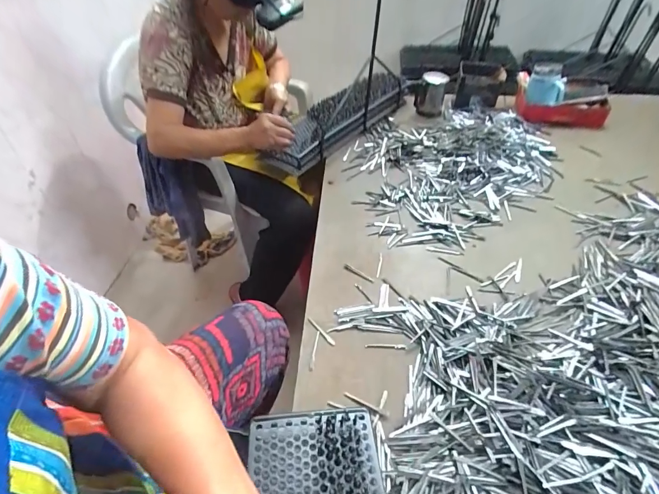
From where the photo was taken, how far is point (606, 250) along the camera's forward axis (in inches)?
29.52

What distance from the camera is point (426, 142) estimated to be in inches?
39.72

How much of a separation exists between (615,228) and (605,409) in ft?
1.52

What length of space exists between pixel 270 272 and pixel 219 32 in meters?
0.62

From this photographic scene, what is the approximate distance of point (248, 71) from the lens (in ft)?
3.19

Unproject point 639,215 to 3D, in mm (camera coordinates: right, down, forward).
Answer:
(698, -70, 827)

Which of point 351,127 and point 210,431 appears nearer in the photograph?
point 210,431

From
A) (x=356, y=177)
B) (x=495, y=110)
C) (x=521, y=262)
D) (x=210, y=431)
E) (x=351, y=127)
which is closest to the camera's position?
(x=210, y=431)

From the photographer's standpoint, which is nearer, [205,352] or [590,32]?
[205,352]

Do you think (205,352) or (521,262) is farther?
(521,262)

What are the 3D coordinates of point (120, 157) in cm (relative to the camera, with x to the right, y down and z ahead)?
(-73.0, -31.4, 128.0)

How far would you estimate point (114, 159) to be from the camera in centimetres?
127.0

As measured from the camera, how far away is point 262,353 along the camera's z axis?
0.56 metres

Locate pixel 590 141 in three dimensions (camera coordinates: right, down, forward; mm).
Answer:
(764, -309, 1072)

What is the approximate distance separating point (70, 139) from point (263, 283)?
0.68m

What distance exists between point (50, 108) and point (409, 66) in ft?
5.29

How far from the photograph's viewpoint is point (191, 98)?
855 mm

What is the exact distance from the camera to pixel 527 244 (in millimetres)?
775

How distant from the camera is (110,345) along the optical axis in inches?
11.49

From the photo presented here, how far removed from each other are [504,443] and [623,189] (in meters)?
0.76

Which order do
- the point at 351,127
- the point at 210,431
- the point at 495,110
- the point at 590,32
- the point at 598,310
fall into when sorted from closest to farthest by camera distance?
the point at 210,431, the point at 598,310, the point at 351,127, the point at 495,110, the point at 590,32

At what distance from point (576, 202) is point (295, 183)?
68.2cm

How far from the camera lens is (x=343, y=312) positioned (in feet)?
2.07
